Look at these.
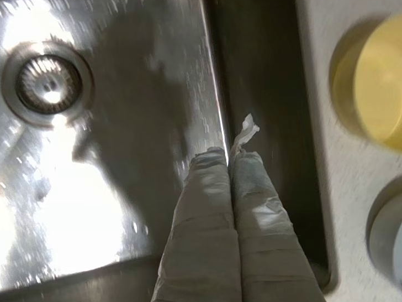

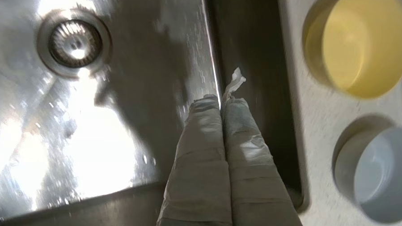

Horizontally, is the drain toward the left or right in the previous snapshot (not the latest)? left
